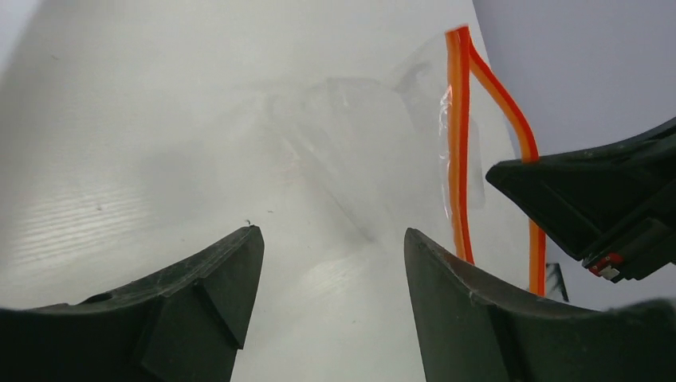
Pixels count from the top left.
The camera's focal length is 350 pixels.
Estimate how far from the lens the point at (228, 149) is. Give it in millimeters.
About 352 millimeters

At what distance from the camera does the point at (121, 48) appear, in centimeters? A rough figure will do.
About 30 centimeters

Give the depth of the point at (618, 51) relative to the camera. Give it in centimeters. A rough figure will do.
About 59 centimeters

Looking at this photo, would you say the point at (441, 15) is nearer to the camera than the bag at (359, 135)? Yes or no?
No

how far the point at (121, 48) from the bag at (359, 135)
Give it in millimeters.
About 277 millimeters

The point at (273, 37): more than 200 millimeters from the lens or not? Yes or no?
Yes

